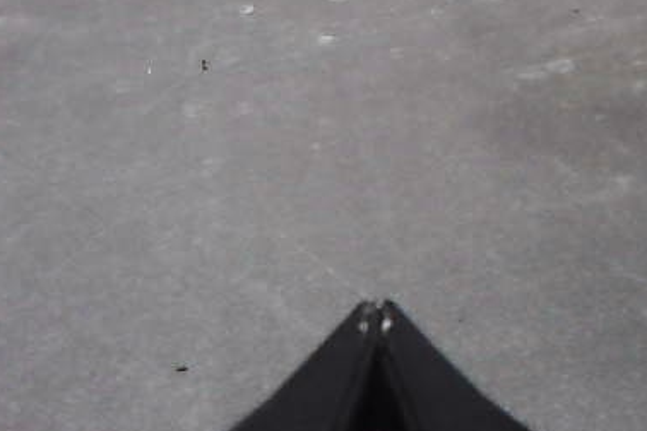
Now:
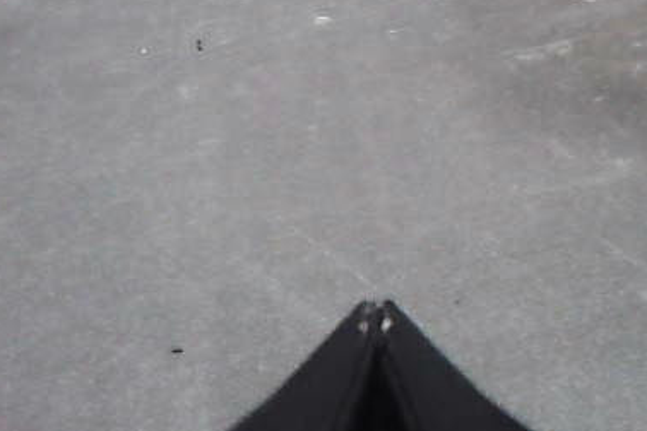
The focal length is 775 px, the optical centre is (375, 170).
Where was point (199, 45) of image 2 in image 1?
[204, 65]
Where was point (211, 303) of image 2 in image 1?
[216, 321]
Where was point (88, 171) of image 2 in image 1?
[94, 191]
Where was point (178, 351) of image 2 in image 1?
[183, 369]
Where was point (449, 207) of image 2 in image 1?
[451, 225]
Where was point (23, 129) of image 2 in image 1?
[30, 149]
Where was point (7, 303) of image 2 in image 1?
[14, 322]
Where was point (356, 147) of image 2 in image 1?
[360, 166]
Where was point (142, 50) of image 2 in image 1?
[148, 70]
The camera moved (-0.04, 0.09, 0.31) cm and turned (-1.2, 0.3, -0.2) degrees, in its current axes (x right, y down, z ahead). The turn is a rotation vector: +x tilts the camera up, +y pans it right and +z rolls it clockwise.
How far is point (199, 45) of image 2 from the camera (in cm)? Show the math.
Match in image 1: (204, 65)
Lens distortion: small
With the camera's turn undone = (204, 65) rotated by (1.2, -0.3, 0.2) degrees = (200, 48)
Parallax in y = 48 − 45 = 3 px, too small to triangulate
Depth by eye ≈ 47.3 cm
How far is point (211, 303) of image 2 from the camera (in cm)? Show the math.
Match in image 1: (216, 321)
Lens distortion: small
With the camera's turn undone = (216, 321) rotated by (1.2, -0.3, 0.2) degrees = (212, 304)
Parallax in x = 212 − 211 = 1 px, too small to triangulate
Depth by eye ≈ 29.3 cm
